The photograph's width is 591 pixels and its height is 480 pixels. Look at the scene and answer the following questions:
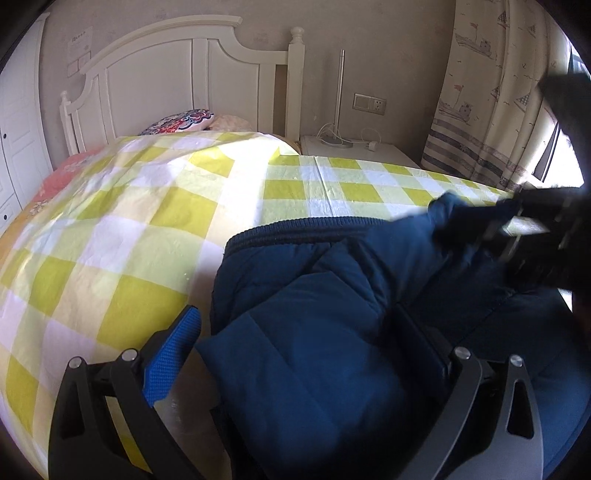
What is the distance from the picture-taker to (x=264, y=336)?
82mm

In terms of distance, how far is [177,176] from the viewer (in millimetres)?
210

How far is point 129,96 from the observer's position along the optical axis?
0.735 metres

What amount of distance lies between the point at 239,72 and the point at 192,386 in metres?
1.091

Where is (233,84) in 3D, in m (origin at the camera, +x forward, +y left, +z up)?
(0.805, 0.276, 0.715)

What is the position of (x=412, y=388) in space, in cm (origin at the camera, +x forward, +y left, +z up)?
(7.3, -4.9, -6.1)

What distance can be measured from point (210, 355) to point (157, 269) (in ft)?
0.312

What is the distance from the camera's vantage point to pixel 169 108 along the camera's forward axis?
0.830 meters

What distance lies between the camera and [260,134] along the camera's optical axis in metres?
0.363

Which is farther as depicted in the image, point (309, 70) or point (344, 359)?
point (309, 70)

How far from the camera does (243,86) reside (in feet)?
2.679

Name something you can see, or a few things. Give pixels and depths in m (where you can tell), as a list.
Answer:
- blue padded jacket (314,369): 0.074 m
- patterned cream curtain (480,92)
- yellow-and-white checked bedspread (155,222): 0.165 m

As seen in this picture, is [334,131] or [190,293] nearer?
[190,293]

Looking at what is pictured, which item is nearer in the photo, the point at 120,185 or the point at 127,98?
the point at 120,185

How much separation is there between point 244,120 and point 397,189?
2.771 ft

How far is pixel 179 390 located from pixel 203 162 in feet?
0.784

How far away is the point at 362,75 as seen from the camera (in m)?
0.821

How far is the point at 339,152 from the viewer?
33.53 inches
